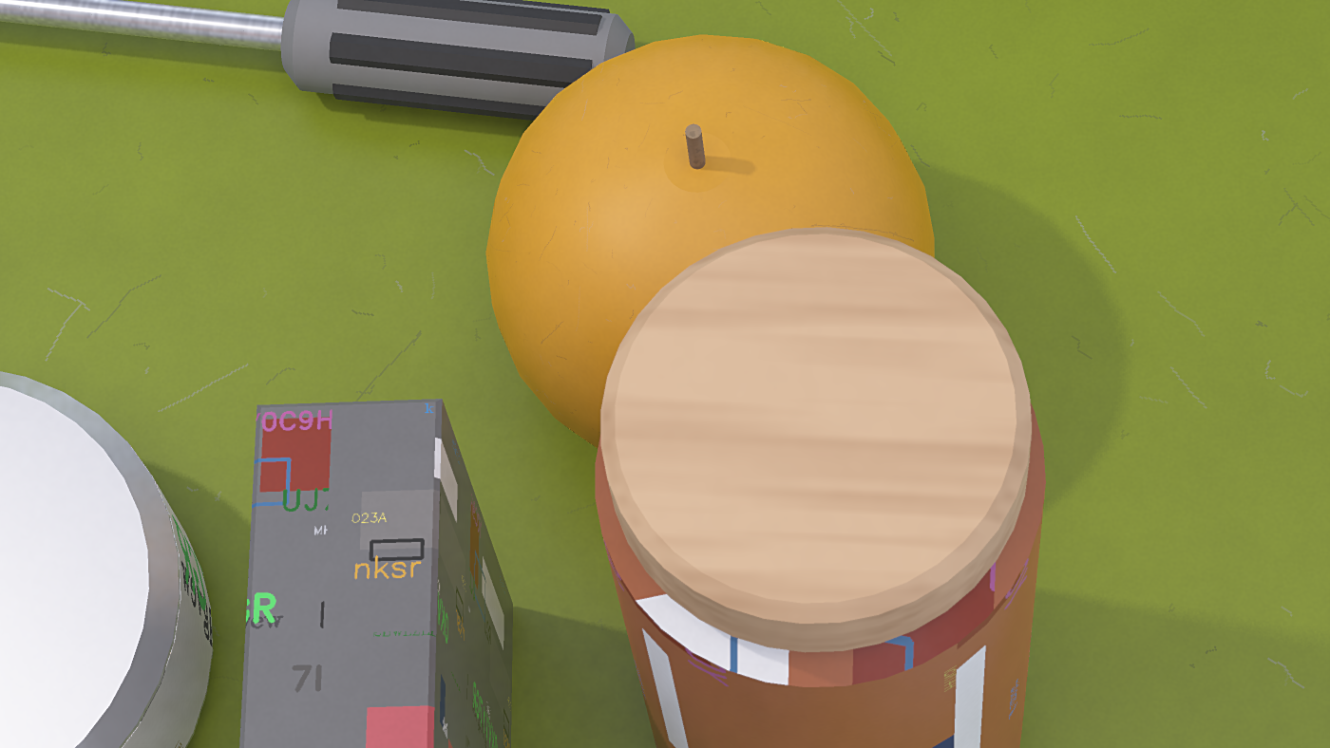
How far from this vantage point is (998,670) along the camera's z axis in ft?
1.455

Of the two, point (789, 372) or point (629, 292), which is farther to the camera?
point (629, 292)

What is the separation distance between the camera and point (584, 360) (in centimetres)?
50.1

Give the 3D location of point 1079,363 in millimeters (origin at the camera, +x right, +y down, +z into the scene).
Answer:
(72, -2, 551)

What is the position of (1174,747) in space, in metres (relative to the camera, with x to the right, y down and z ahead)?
(0.084, 0.061, 0.522)

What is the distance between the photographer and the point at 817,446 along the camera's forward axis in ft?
1.329

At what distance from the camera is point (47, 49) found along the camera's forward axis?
592 mm

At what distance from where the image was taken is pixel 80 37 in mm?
592

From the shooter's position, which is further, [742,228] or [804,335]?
[742,228]

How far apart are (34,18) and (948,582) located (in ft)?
0.830

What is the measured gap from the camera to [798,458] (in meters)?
0.404

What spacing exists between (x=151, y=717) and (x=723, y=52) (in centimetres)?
14.0

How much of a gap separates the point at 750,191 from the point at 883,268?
0.269 ft

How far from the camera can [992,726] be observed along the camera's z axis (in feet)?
1.526

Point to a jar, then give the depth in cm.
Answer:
[823, 500], 40.2 cm

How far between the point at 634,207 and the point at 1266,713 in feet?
0.443

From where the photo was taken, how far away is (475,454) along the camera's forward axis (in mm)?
552

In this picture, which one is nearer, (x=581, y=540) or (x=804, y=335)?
(x=804, y=335)
